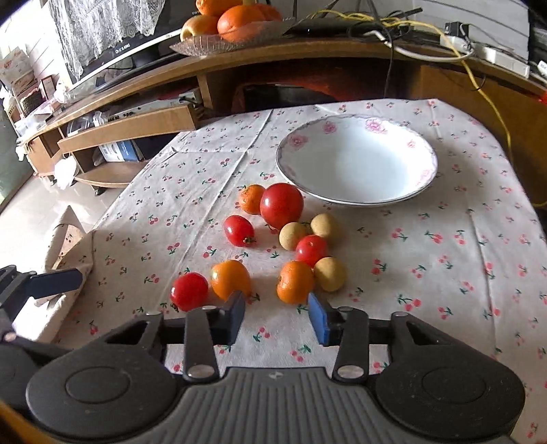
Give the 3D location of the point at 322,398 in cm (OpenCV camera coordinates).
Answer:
(1.0, 3.6, 4.8)

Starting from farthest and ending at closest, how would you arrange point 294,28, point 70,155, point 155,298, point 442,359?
point 70,155, point 294,28, point 155,298, point 442,359

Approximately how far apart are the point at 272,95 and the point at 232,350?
0.494 m

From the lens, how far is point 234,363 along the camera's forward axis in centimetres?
17.6

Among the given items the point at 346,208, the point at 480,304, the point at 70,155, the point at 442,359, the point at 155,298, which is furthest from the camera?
the point at 70,155

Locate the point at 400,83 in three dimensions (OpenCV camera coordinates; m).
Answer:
(0.297, -0.366, 0.473)

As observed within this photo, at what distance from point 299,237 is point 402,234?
0.324ft

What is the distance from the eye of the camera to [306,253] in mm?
202

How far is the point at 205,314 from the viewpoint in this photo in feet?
0.294

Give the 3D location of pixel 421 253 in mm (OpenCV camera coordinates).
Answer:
(131, 15, 202)

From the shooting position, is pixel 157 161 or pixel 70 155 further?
pixel 70 155

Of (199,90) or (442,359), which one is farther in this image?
(199,90)

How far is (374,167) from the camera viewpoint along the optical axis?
28.0 cm

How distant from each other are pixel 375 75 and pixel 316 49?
8.72 inches

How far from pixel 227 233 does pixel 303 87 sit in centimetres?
37.4

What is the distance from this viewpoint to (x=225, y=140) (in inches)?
15.62

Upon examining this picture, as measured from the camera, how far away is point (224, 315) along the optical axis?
98 mm

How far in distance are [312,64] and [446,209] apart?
42.2 cm

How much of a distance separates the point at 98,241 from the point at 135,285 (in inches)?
4.69

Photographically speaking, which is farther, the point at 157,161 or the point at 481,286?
the point at 157,161

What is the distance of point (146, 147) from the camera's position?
70.3 cm

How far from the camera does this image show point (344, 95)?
1.365 ft

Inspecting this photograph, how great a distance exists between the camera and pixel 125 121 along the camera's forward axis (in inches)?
19.26
